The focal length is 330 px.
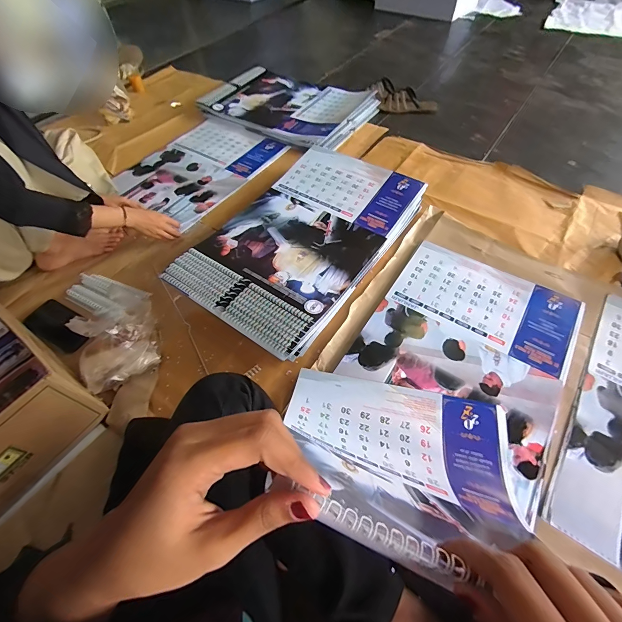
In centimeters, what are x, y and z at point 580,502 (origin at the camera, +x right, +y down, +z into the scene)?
(43.1, 30.5, 53.5)

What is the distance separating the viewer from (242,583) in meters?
0.416

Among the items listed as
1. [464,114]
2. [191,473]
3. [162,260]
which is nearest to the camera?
[191,473]

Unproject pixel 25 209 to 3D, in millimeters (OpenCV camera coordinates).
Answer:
(-547, -194, 641)

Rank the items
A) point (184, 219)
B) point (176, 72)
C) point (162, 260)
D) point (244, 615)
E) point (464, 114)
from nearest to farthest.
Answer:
point (244, 615), point (162, 260), point (184, 219), point (464, 114), point (176, 72)

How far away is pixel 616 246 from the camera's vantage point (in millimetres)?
831

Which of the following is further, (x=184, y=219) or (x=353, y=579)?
(x=184, y=219)

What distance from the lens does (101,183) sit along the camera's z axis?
102.3cm

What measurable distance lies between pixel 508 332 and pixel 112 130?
1.499 meters

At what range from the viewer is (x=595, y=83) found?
1.360 m

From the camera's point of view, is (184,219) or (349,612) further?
(184,219)

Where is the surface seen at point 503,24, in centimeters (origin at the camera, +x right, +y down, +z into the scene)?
(101.8, -152.0, 177.4)

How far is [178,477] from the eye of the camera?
0.164 metres

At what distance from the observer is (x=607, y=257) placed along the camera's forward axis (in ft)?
2.681

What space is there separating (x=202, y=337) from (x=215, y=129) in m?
0.880

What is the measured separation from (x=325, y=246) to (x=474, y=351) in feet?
1.335

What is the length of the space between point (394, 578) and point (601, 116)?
5.211 feet

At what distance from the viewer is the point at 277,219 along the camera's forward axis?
0.876 m

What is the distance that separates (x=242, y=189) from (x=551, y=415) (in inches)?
37.24

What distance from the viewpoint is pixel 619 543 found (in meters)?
0.504

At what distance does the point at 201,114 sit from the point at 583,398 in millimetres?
1559

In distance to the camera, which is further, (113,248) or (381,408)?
(113,248)

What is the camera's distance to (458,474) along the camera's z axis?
1.765ft
